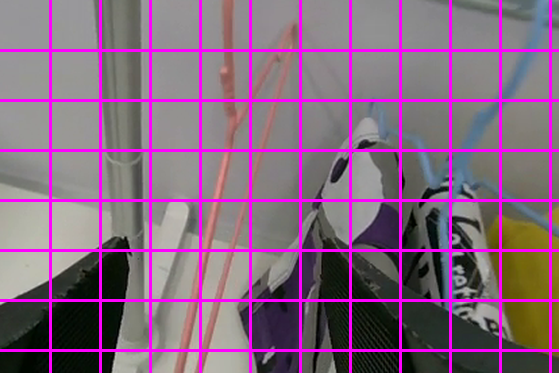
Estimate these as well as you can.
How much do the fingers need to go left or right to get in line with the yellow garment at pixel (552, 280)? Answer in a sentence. Taken left-right from the claw, the yellow garment at pixel (552, 280) is located 247 mm to the right.
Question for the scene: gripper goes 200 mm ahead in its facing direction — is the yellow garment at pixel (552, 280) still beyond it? no
